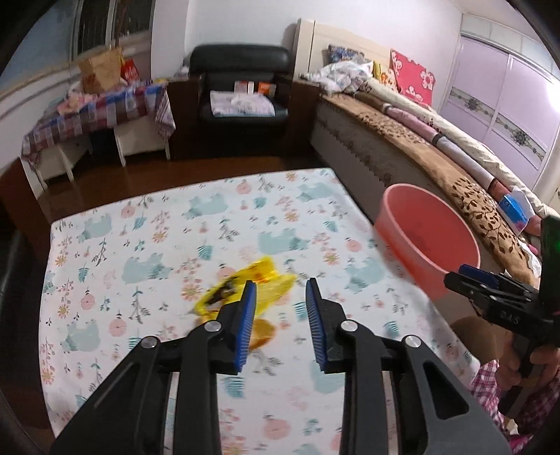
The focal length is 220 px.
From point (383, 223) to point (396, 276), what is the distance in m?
0.086

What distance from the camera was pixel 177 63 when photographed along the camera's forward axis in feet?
3.824

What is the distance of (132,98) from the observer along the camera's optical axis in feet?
2.766

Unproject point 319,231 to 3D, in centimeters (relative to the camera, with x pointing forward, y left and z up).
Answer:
(29.4, -5.3, -0.1)

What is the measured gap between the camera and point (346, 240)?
290 mm

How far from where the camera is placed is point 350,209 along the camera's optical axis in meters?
0.328

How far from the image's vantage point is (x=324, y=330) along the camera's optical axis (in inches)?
2.94

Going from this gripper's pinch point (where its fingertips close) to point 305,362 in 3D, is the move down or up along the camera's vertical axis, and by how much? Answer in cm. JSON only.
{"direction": "down", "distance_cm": 8.8}

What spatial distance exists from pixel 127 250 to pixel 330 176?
35.3 centimetres

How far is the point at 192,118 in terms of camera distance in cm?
104.5

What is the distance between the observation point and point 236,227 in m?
0.278

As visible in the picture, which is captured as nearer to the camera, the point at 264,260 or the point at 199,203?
the point at 264,260

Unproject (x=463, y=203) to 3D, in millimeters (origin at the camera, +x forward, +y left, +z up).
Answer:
(472, -555, 84)

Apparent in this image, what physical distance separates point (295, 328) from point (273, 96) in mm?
1603

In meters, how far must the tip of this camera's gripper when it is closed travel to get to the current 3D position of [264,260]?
0.094

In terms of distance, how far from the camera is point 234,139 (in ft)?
4.009

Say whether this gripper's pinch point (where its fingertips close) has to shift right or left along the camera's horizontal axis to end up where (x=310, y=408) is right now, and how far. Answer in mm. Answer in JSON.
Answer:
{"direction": "right", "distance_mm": 27}

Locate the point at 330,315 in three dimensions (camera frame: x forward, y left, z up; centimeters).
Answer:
(8.4, -2.1, -3.6)

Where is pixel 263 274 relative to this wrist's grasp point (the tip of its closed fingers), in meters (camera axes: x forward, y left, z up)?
(0.092, 0.017, -0.011)

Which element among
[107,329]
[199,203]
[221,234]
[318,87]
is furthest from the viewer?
[318,87]

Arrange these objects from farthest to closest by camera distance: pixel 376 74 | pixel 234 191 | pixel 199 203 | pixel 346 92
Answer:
pixel 376 74
pixel 346 92
pixel 234 191
pixel 199 203

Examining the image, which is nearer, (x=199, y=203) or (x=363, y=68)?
(x=199, y=203)

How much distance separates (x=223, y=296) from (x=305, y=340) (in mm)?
90

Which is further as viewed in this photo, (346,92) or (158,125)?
(346,92)

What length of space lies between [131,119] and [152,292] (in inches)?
50.64

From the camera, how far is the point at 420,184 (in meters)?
0.635
